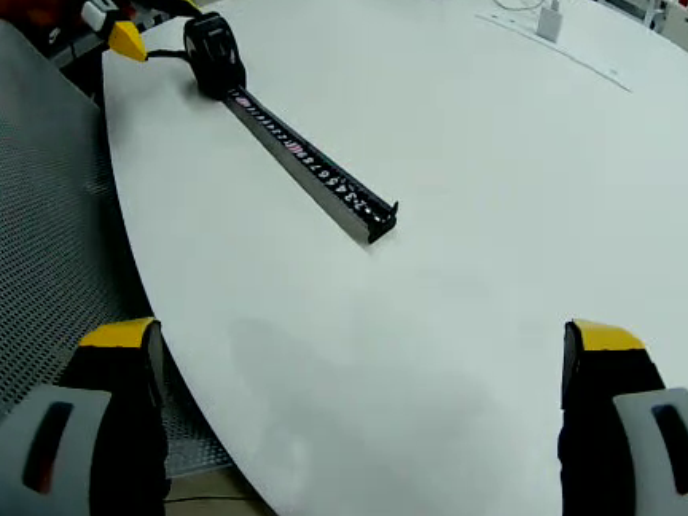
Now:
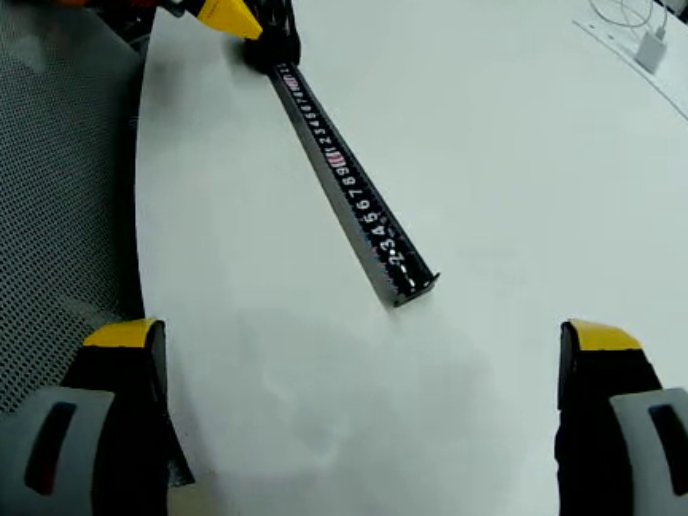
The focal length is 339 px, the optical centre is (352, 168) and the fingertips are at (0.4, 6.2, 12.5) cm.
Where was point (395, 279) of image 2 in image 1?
[364, 219]
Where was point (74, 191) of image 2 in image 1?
[60, 209]
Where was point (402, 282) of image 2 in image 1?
[370, 221]
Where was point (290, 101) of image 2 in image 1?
[247, 117]
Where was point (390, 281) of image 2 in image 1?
[361, 221]
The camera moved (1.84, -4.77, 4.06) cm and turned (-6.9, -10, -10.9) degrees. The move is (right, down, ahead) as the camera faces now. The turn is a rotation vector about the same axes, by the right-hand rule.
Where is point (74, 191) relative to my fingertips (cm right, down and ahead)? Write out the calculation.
In image 1: (60, 209)
Lens distortion: noticeable, but triangulation still works here
With the camera's turn undone = (60, 209) rotated by (6.9, 10, 10.9) degrees = (151, 122)
Shift in x = 151 - 74 = 77 px
Pixels from centre = 151 - 352 = -201 px
Depth = (focal length * move right - pixels from centre * move ahead) / shift = (339 * 1.84 - (-201) * 4.06) / 77 = (623.76 - (-816.06)) / 77 = 1439.82 / 77 = 18.7 cm
Right of the camera ~ -20.6 cm
Down from the camera ~ 1.8 cm
From the fingertips = (right, down, depth) - fingertips = (-20.6, 1.8, 18.7) - (0.4, 6.2, 12.5) = (-21.0, -4.4, 6.2) cm
Would the fingertips close on that exact spot? no
